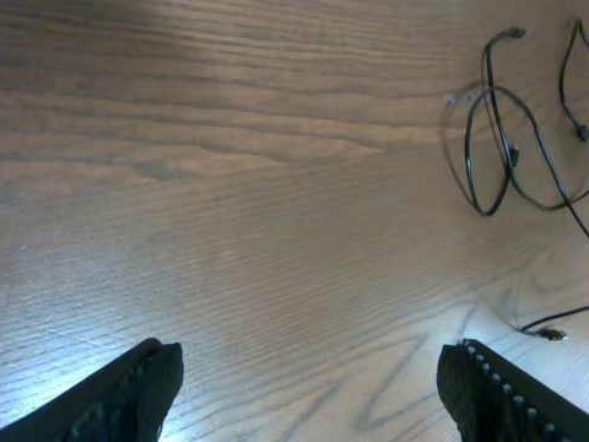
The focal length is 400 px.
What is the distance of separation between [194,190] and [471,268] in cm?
31.4

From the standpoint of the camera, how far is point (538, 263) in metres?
0.507

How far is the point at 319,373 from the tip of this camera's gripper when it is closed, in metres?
0.234

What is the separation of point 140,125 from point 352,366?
0.244m

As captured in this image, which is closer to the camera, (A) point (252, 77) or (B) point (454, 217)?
(A) point (252, 77)

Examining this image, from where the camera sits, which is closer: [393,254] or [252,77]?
[252,77]

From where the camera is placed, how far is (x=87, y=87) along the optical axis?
0.225 meters

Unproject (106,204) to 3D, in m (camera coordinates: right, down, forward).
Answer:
(-0.106, -0.009, 0.230)

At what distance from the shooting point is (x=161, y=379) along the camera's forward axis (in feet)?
0.314

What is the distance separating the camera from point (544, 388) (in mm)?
67

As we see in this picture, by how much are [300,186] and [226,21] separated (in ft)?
0.405

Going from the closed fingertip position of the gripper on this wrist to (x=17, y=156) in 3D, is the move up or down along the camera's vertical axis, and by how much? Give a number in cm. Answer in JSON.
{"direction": "up", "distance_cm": 6.7}

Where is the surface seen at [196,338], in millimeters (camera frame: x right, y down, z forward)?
(-62, 75, 258)

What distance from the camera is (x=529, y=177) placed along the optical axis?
495mm

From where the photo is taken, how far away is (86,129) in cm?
22.4

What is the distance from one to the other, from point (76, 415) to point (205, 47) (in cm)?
24.6

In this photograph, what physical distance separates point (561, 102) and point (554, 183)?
0.119 m

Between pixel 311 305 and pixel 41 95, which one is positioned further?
pixel 311 305

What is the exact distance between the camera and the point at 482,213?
0.437 m

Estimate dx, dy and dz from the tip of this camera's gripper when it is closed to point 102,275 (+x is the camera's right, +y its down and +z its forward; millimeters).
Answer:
(-111, -3, 133)

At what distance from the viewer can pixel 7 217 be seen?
0.674ft

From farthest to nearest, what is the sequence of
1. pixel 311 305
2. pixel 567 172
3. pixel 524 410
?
pixel 567 172 > pixel 311 305 > pixel 524 410

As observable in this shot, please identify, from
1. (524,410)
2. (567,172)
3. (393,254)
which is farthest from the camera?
(567,172)

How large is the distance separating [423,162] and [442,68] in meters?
0.103

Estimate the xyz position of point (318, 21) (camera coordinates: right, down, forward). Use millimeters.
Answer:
(19, -157, 312)

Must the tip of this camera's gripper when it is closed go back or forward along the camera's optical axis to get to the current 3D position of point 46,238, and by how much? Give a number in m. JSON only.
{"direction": "forward", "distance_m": 0.119}

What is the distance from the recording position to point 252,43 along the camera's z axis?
0.280 m
